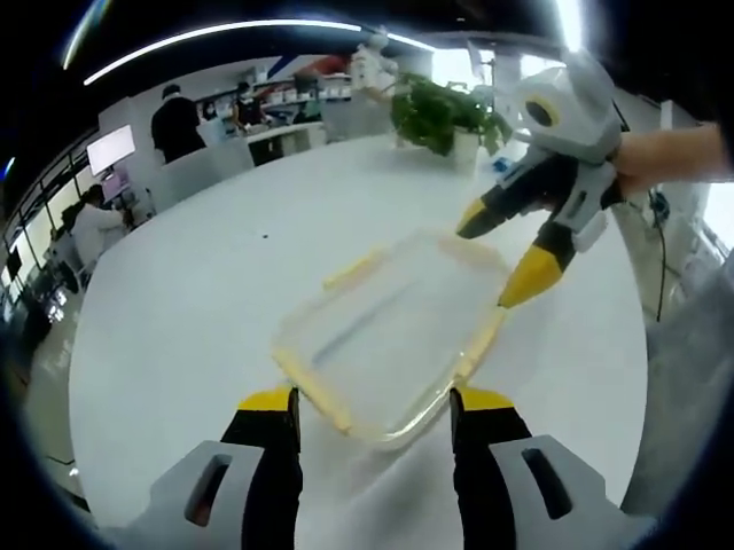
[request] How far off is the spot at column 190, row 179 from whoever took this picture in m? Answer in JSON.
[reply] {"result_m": 0.653}
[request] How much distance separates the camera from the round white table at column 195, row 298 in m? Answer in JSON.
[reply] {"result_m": 0.292}
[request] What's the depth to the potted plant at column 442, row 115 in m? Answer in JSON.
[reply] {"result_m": 0.512}
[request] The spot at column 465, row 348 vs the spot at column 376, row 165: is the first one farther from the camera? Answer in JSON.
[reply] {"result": false}
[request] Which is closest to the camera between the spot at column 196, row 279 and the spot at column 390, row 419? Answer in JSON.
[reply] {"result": "spot at column 390, row 419"}
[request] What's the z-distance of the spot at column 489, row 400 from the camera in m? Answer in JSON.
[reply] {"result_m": 0.083}
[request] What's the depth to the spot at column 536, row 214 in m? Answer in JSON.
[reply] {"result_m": 0.436}
